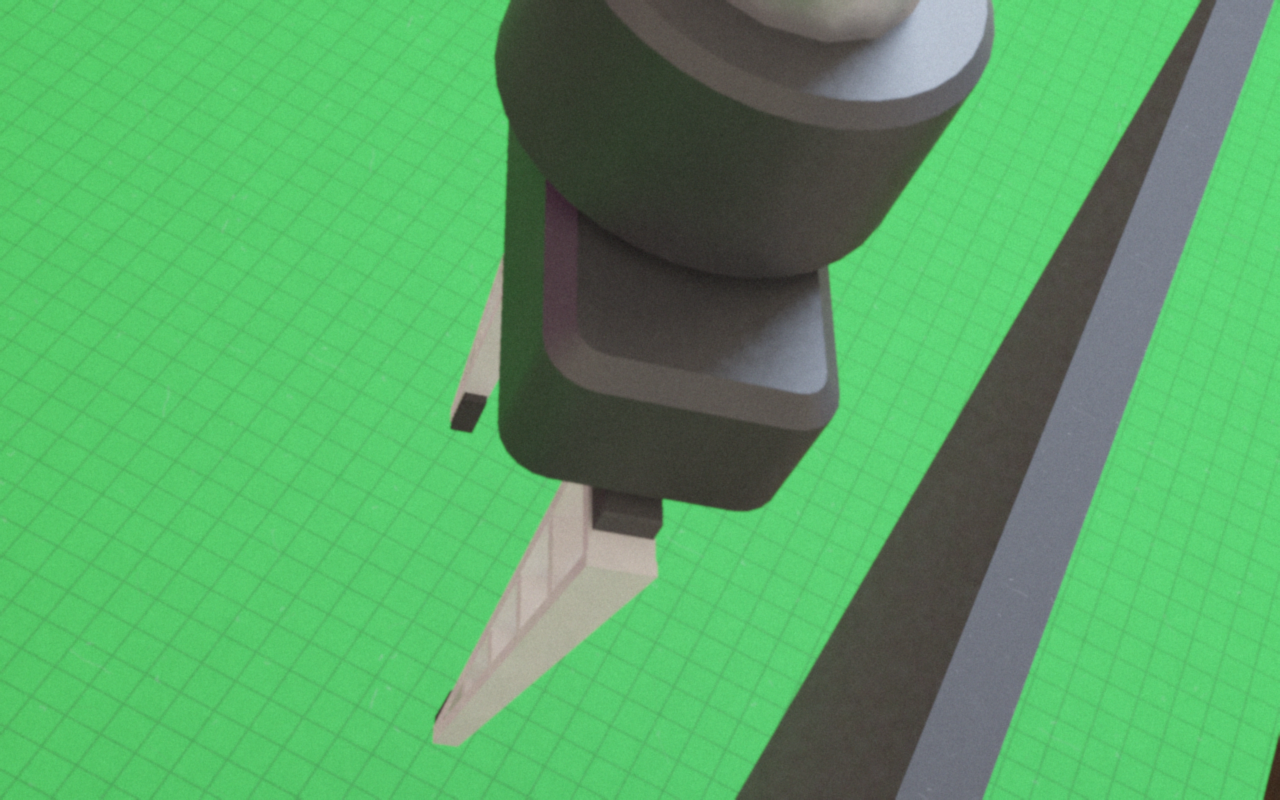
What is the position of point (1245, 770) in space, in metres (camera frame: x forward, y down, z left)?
(1.521, 0.293, -0.479)

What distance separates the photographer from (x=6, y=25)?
1.713m

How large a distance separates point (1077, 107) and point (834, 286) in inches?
16.38

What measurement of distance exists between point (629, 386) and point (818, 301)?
3.9cm

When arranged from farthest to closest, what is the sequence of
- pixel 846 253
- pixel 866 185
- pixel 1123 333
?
pixel 1123 333, pixel 846 253, pixel 866 185

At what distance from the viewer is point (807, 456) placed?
161.7cm

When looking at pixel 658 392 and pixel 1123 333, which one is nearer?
pixel 658 392

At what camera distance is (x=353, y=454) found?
1.513 meters

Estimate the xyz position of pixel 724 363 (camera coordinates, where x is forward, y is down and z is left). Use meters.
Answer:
(0.299, -0.006, -0.013)

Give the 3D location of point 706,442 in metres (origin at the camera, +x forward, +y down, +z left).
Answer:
(0.304, 0.007, -0.011)

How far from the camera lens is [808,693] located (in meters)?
1.095

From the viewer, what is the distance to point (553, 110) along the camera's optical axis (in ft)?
0.971

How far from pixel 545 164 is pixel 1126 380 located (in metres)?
0.324

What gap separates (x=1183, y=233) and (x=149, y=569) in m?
0.963

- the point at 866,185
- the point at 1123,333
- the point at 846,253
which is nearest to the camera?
the point at 866,185

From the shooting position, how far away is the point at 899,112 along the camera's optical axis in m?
0.283

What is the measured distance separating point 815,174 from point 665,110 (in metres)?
0.025

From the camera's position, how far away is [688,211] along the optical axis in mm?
294

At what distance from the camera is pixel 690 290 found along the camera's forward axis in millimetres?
305

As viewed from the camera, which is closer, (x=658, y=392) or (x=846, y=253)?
(x=658, y=392)

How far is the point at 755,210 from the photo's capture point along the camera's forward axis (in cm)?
29.3

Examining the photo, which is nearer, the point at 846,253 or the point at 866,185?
the point at 866,185

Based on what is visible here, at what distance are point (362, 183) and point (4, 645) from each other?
1.774ft
